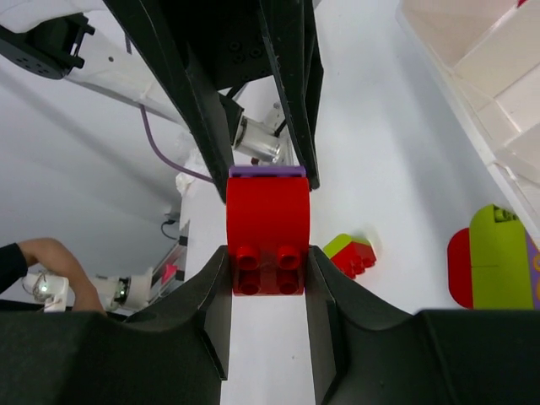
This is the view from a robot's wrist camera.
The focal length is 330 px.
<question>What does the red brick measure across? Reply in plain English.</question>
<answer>1.2 inches wide.</answer>
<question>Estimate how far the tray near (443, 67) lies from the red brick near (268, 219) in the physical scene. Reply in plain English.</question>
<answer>Looks like 8.6 inches.</answer>
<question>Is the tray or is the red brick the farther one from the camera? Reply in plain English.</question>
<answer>The tray is further.</answer>
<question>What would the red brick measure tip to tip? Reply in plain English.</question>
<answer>Probably 1.9 inches.</answer>
